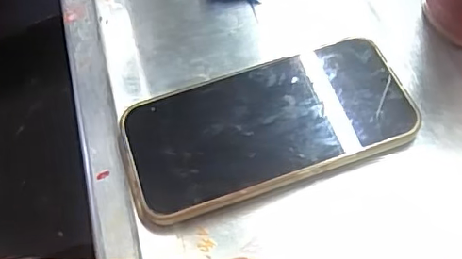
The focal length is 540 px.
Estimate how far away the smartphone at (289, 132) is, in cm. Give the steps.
Opposite edges: (128, 178), (405, 88)
Actual size across the view ≈ 16.5 cm
Size in pixels = √((405 − 128)² + (178 − 88)²) = 291 px
Depth = focal length × actual size ÷ size in pixels = 540 × 16.5 ÷ 291 = 30.6 cm
